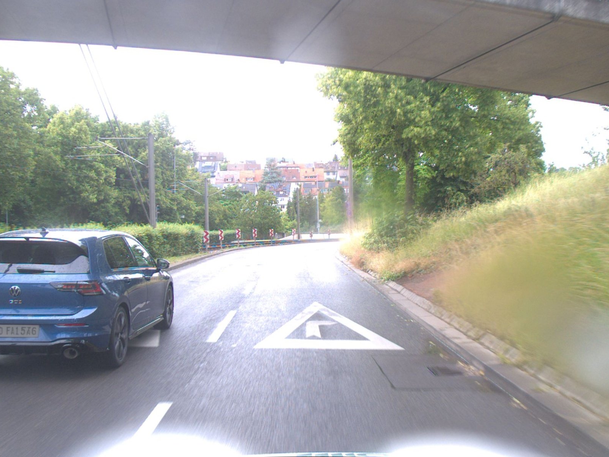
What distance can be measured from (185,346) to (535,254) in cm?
491

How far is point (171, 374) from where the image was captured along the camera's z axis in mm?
6597

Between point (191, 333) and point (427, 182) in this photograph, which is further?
point (427, 182)

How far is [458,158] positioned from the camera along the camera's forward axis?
19768 mm

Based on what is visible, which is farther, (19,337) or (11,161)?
(11,161)

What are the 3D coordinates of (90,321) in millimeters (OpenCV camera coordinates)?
(-1983, 818, 5724)

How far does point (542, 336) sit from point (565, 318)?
16.5 inches

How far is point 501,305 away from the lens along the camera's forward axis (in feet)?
27.0

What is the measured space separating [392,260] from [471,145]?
17.5ft

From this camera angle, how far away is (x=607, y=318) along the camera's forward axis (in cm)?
652

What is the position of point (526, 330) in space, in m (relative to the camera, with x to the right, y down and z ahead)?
(2.53, 1.11, 7.00)

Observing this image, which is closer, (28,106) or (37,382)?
(37,382)

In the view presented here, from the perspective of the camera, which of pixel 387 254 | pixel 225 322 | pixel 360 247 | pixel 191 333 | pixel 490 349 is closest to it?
pixel 490 349

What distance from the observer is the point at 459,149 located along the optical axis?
19835 mm

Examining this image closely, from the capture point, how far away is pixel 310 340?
8.83 meters

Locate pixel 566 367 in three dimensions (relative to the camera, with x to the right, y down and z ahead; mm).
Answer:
(2438, 1230, 5689)

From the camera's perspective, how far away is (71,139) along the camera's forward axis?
180ft

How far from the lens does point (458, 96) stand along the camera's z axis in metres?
20.1

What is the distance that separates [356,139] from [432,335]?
44.5 ft

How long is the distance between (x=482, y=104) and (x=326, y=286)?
8.84 metres

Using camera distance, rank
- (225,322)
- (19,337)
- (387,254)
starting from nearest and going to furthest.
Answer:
(19,337), (225,322), (387,254)

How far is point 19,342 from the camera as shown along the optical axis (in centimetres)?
545

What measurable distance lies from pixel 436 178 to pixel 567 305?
43.9 metres
